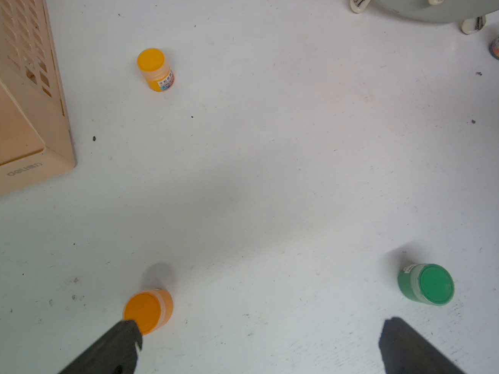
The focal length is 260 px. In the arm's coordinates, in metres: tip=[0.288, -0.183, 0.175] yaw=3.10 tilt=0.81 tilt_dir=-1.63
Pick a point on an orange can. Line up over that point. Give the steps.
Orange can: pixel (150, 311)
Where the gripper would land: (258, 300)
Offset right in the image ≈ -0.092 m
Offset up in the image ≈ -0.006 m
Image right, in the arm's axes = (cos(yaw), sin(yaw)) = (cos(3.10), sin(3.10)) = (-0.999, 0.042)
Image up, in the arm's axes = (-sin(yaw), cos(yaw)) = (-0.042, -0.999)
Move = offset right × image right + offset up × image up = -0.092 × (-0.999, 0.042) + (-0.006) × (-0.042, -0.999) = (0.092, 0.002) m
New position = tip + move = (0.288, -0.183) + (0.092, 0.002) = (0.380, -0.181) m
Length of the move = √(0.092² + 0.002²) = 0.092 m
Lined up before the move (within 0.02 m)? 0.092 ≥ 0.02, so no
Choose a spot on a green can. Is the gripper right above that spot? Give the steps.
Green can: pixel (428, 283)
Where the gripper would land: (258, 300)
Offset right in the image ≈ 0.151 m
Offset up in the image ≈ 0.014 m
Image right, in the arm's axes = (cos(yaw), sin(yaw)) = (cos(3.10), sin(3.10)) = (-0.999, 0.042)
Image up, in the arm's axes = (-sin(yaw), cos(yaw)) = (-0.042, -0.999)
Move = offset right × image right + offset up × image up = 0.151 × (-0.999, 0.042) + 0.014 × (-0.042, -0.999) = (-0.151, -0.008) m
New position = tip + move = (0.288, -0.183) + (-0.151, -0.008) = (0.137, -0.191) m
Length of the move = √((-0.151)² + (-0.008)²) = 0.151 m
Lined up (within 0.02 m)? 0.151 ≥ 0.02, so no
